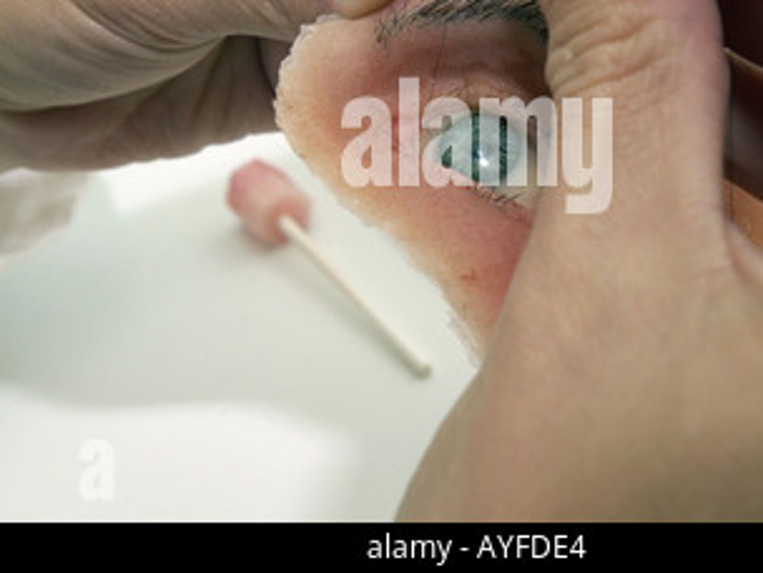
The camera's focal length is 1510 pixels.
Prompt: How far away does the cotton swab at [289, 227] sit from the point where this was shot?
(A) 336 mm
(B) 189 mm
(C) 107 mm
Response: A

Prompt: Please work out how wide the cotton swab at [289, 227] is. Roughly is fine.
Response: 13 mm.

